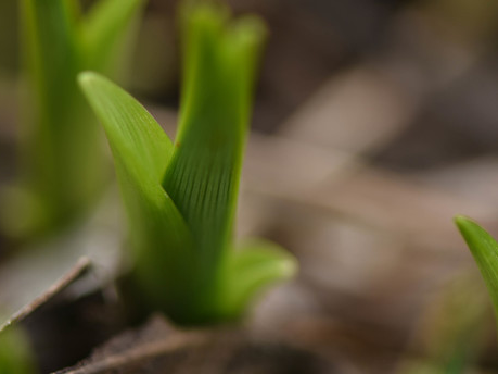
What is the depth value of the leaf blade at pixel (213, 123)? 0.19 metres
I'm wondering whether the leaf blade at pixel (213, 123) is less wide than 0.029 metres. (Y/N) Y
